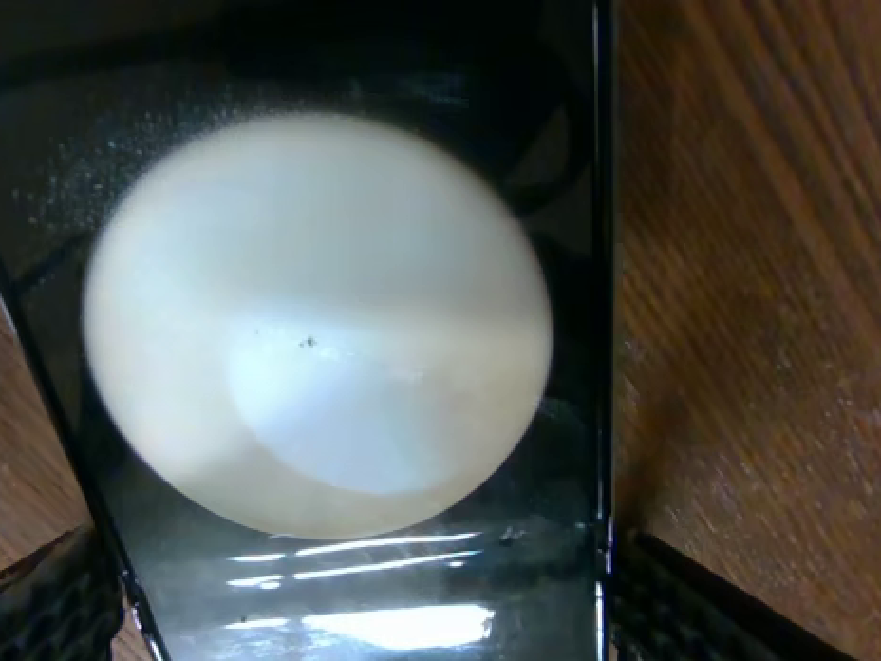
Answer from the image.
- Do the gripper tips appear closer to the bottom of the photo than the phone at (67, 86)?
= yes
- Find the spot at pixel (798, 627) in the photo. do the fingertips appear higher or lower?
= higher
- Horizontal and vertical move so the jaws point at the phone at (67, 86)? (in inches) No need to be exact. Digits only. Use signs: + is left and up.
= 1, 3
